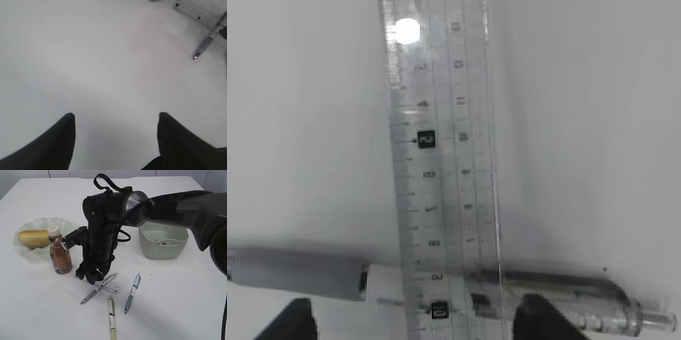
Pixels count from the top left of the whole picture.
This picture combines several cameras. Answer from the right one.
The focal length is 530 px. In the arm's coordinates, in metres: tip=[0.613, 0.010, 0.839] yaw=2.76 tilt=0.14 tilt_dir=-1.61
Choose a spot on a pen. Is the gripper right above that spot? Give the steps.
Pen: at (392, 283)
Spot straight below the gripper: (415, 248)
Offset right in the image ~ -0.007 m
Offset up in the image ~ -0.010 m
Image right, in the arm's axes = (cos(yaw), sin(yaw)) = (cos(2.76), sin(2.76)) = (-0.928, 0.372)
Image up, in the arm's axes = (-sin(yaw), cos(yaw)) = (-0.372, -0.928)
Move = offset right * image right + offset up * image up = -0.007 * (-0.928, 0.372) + (-0.010) * (-0.372, -0.928) = (0.010, 0.007) m
New position = tip + move = (0.613, 0.010) + (0.010, 0.007) = (0.623, 0.017) m
Length of the move = sqrt(0.010**2 + 0.007**2) = 0.012 m
Lined up (within 0.02 m)? 0.012 < 0.02, so yes
